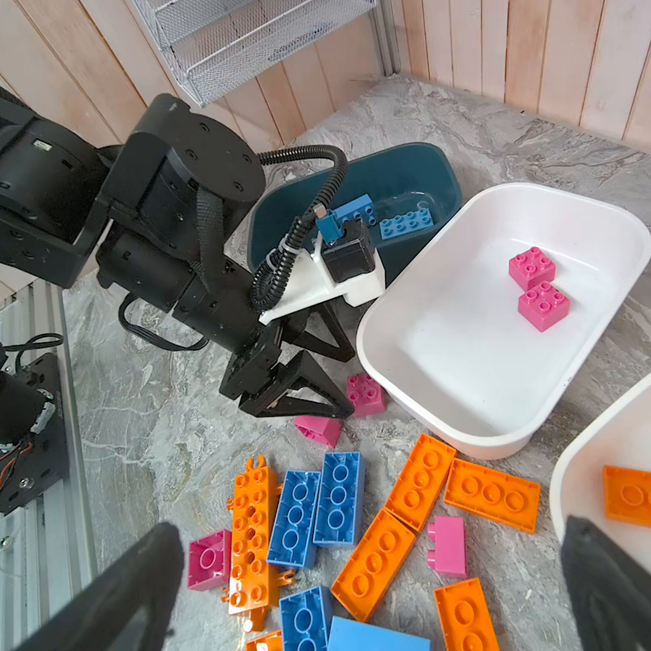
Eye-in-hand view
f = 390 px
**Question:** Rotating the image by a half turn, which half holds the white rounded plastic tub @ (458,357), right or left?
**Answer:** left

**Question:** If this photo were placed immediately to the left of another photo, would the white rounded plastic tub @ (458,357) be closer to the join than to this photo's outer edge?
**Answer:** yes

